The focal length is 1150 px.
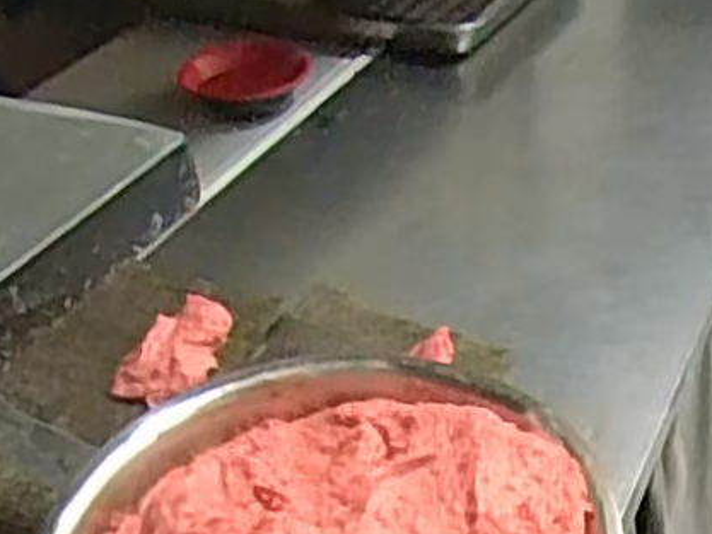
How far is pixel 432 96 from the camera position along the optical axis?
130.2 cm

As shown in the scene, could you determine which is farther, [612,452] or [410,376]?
[612,452]

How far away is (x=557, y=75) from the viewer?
135.9 centimetres

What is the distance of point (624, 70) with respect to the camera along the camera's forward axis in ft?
4.366

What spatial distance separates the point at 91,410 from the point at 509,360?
315mm

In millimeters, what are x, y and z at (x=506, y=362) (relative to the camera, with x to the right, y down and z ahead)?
(114, 72, 868)

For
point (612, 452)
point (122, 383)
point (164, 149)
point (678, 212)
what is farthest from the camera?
point (678, 212)

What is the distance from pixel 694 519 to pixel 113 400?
1.933ft

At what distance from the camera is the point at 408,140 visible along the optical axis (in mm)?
1236

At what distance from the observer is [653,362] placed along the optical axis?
0.854 meters

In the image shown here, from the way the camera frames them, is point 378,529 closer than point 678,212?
Yes

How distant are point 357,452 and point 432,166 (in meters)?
0.598

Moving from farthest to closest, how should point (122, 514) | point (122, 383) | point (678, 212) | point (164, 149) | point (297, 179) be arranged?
point (297, 179)
point (678, 212)
point (122, 383)
point (122, 514)
point (164, 149)

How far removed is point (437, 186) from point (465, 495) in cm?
63.9

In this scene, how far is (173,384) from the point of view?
0.857 metres

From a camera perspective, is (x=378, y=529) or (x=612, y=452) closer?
(x=378, y=529)

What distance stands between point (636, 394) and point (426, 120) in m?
0.508

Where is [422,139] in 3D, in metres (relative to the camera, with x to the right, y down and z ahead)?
(0.071, -0.135, 1.225)

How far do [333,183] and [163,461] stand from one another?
22.96 inches

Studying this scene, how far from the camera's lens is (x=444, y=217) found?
3.839 ft

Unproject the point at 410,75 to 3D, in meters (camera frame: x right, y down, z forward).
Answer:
(0.063, -0.217, 1.323)

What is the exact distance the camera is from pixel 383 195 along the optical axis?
1201 mm

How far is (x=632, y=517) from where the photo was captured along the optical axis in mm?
788
